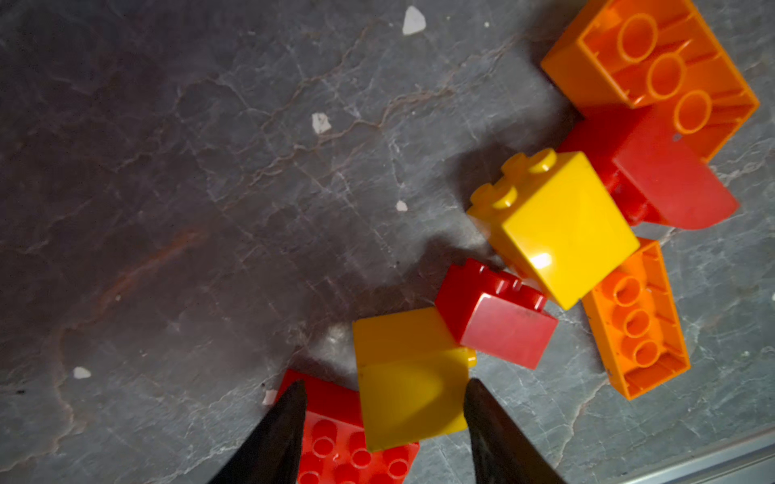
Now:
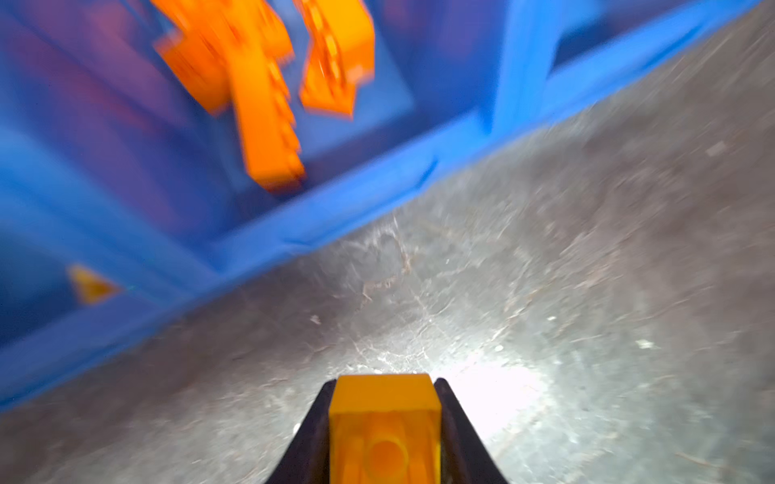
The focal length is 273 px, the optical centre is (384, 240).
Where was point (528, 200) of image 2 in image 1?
out of view
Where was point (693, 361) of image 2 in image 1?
out of view
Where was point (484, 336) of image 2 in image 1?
out of view
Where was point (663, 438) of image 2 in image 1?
out of view
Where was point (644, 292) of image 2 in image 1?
out of view
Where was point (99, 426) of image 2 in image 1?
out of view
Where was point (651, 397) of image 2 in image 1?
out of view
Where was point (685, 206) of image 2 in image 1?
out of view
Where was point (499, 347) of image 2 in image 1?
out of view
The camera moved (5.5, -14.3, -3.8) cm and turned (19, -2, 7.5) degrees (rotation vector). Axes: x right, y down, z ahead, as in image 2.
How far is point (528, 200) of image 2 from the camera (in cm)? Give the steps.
Same point in image 1: out of view, so can't triangulate
Depth by eye ≈ 17.9 cm
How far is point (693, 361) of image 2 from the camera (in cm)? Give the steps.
Same point in image 1: out of view, so can't triangulate
Depth by eye ≈ 17.2 cm
